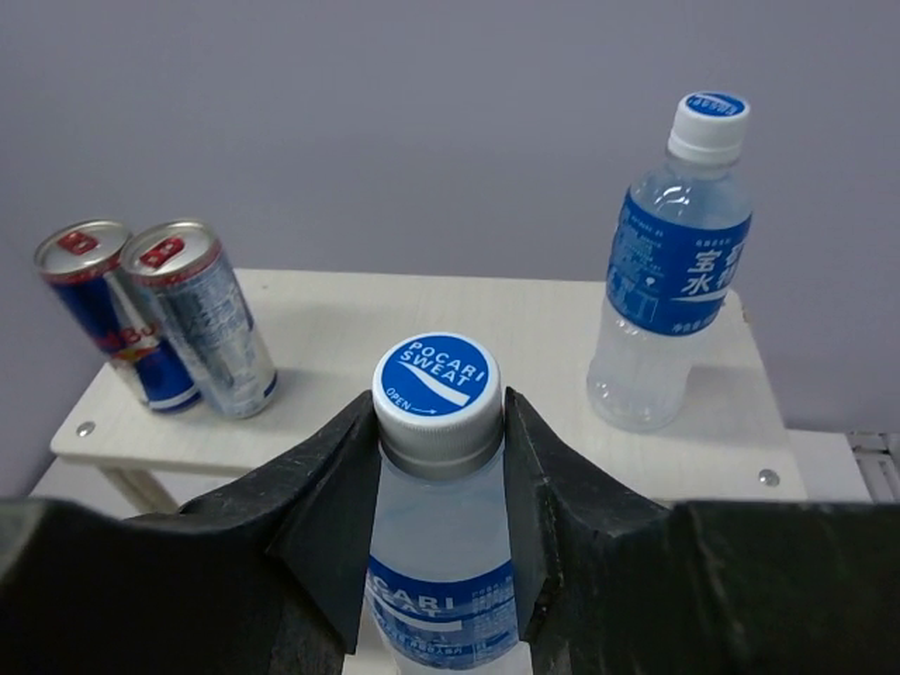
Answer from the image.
Prompt: Tell me the width of the bottle at pixel [682, 231] in the real world. No need to be exact.
Response: About 6cm

Prompt: How far away does the bottle at pixel [682, 231] sit from the point where this was shot? No need to be exact.
Response: About 25cm

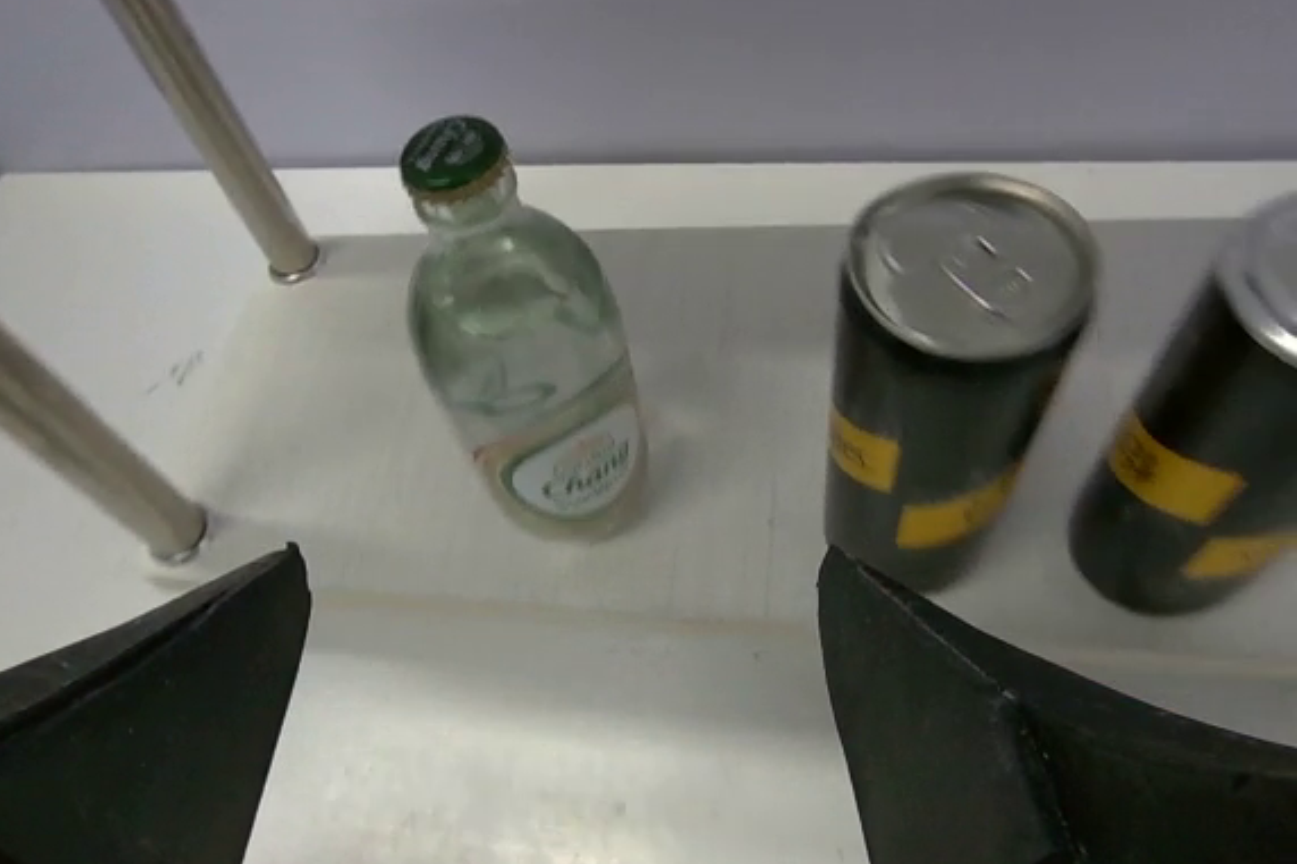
Prompt: Tell me the width of the small bottle at pixel [518, 341] in the real world. No need to be exact.
Response: About 6cm

Prompt: How far away does the green cap sit from the point where this was shot? No need to be exact.
Response: About 22cm

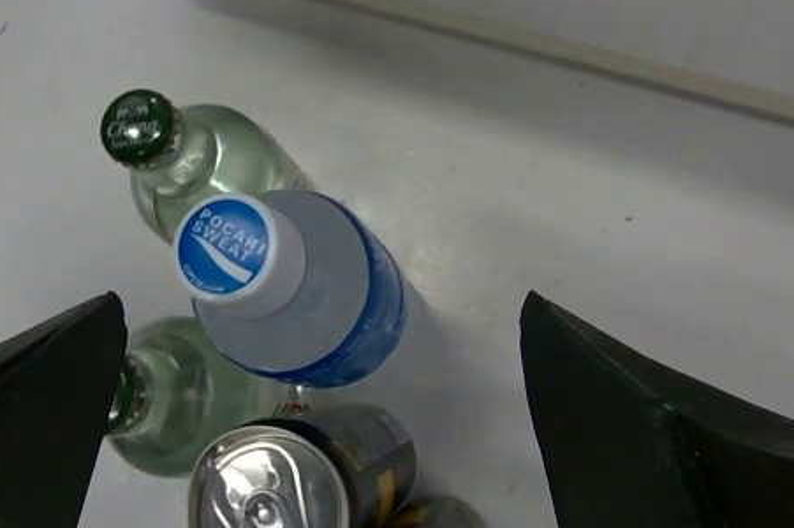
Prompt: How far away does the small bottle at pixel [182, 395] sit from the point where this was shot? No need to be exact.
Response: About 24cm

